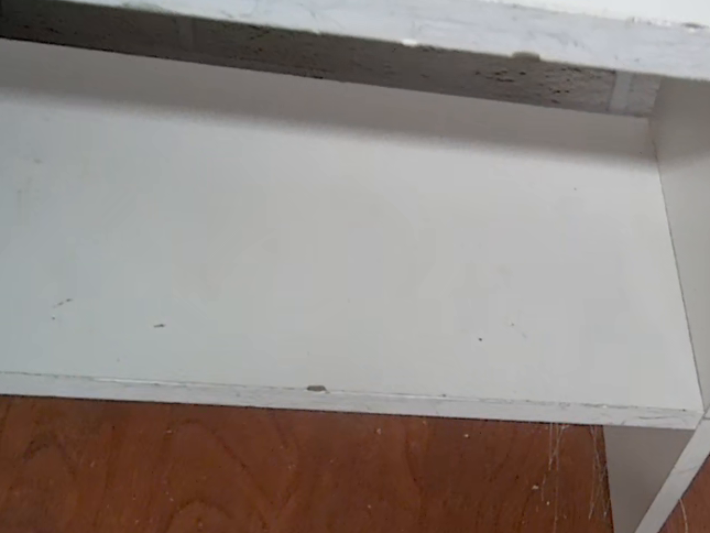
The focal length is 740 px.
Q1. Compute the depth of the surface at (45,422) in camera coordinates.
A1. It's about 15 inches away.

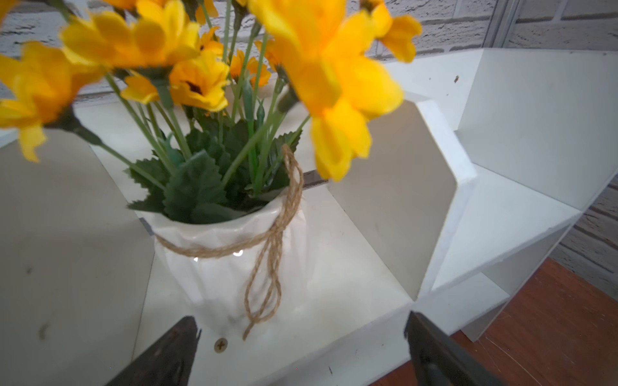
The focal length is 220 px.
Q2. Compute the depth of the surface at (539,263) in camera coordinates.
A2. It's about 9 inches away.

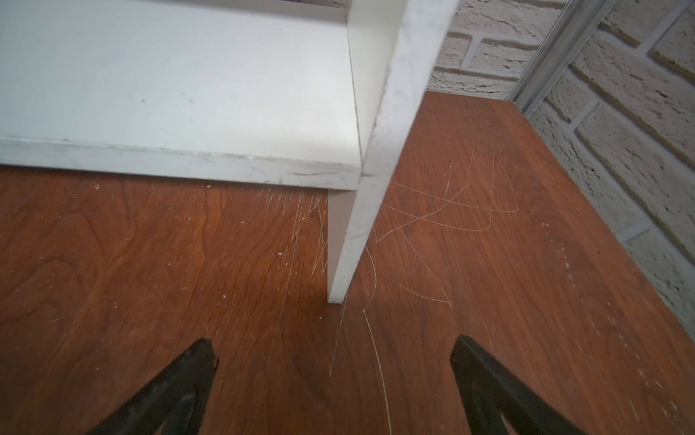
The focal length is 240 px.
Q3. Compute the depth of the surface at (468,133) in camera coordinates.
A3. It's about 13 inches away.

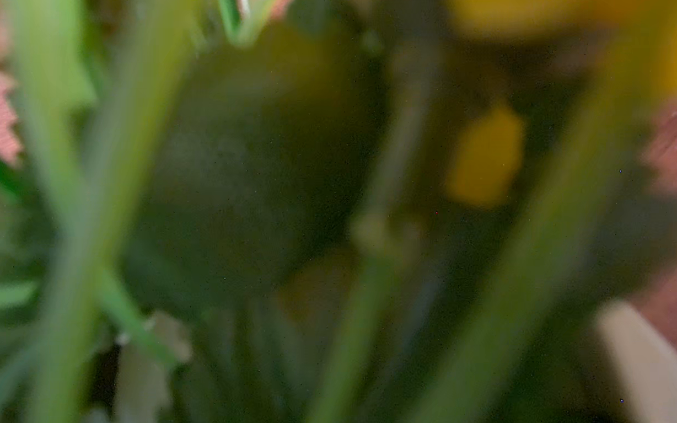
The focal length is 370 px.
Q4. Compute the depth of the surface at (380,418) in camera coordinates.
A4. It's about 3 inches away.

